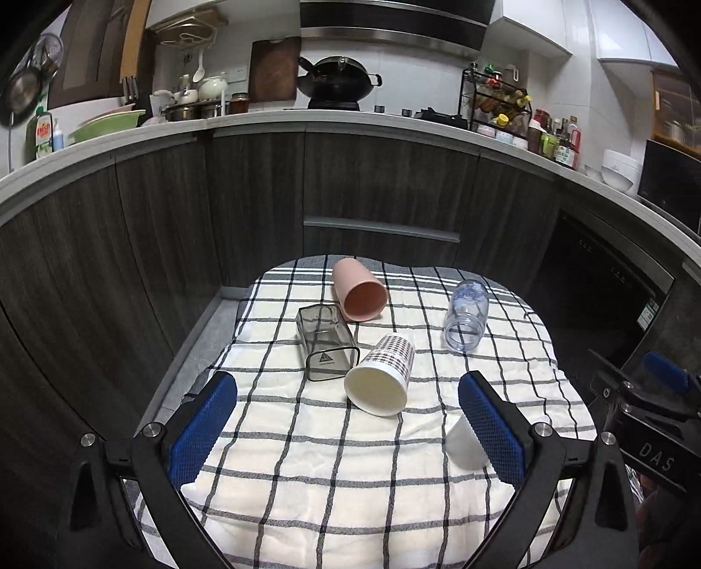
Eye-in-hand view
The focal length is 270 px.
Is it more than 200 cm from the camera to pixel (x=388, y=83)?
nope

